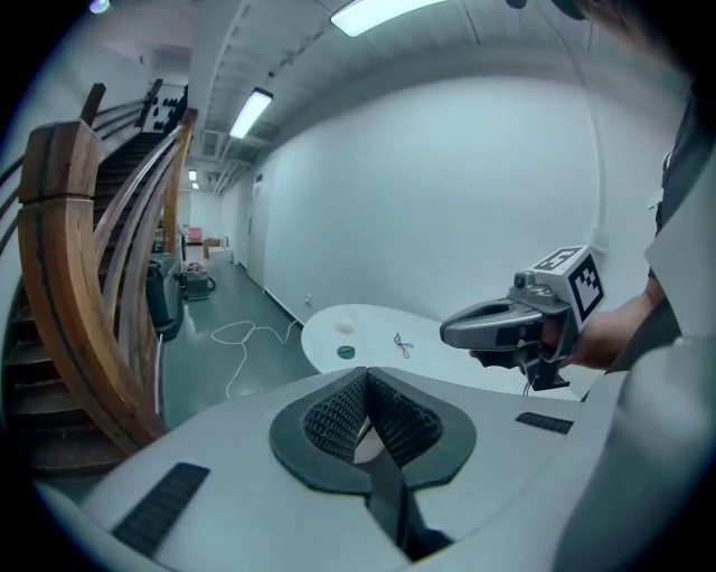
What depth would a depth sensor at the camera report for point x=375, y=205? Give it in millimeters. 1004 mm
Please give distance of point x=375, y=205 from point x=467, y=361. Give it in millimeters. 967 mm
closest to cam between point x=412, y=163 and point x=467, y=361? point x=467, y=361
Say how far point x=403, y=342 is from point x=225, y=342. Give it in millimeters. 1598 mm
depth from camera for point x=234, y=148
Give it in millimeters. 2142 mm
Point x=225, y=342 — depth? Give it in millimeters. 1257 mm
Report the depth value at point x=403, y=342. Give it in millimeters. 589 mm
What's the distance from my viewpoint to point x=492, y=246? Give it in millimeters. 634 mm
